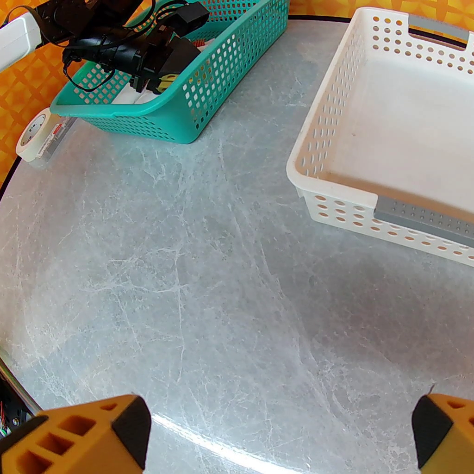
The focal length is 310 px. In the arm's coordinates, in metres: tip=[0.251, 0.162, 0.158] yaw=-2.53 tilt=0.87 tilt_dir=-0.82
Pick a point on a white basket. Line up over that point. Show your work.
White basket: pixel (420, 148)
Where the gripper would land: (311, 387)
Error right in the picture ≈ 0.125 m
Error up in the picture ≈ 0.218 m
Picture right, in the arm's axes = (cos(yaw), sin(yaw)) = (cos(-2.53), sin(-2.53)) = (-0.819, -0.574)
Picture up, in the arm's axes = (-sin(yaw), cos(yaw)) = (0.574, -0.819)
Move = error right × picture right + error up × picture up = 0.125 × (-0.819, -0.574) + 0.218 × (0.574, -0.819) = (0.023, -0.250) m
Target = tip + move = (0.251, 0.162) + (0.023, -0.250) = (0.274, -0.088) m
Distance to move = √(0.023² + (-0.250)²) = 0.251 m
Lined up before the move (within 0.02 m)? 0.251 ≥ 0.02, so no
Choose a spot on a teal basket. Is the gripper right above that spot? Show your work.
Teal basket: pixel (243, 35)
Where the gripper would land: (311, 387)
Error right in the picture ≈ -0.053 m
Error up in the picture ≈ 0.367 m
Picture right, in the arm's axes = (cos(yaw), sin(yaw)) = (cos(-2.53), sin(-2.53)) = (-0.819, -0.574)
Picture up, in the arm's axes = (-sin(yaw), cos(yaw)) = (0.574, -0.819)
Move = error right × picture right + error up × picture up = -0.053 × (-0.819, -0.574) + 0.367 × (0.574, -0.819) = (0.254, -0.270) m
Target = tip + move = (0.251, 0.162) + (0.254, -0.270) = (0.505, -0.108) m
Distance to move = √(0.254² + (-0.270)²) = 0.371 m
Lined up (within 0.02 m)? 0.371 ≥ 0.02, so no
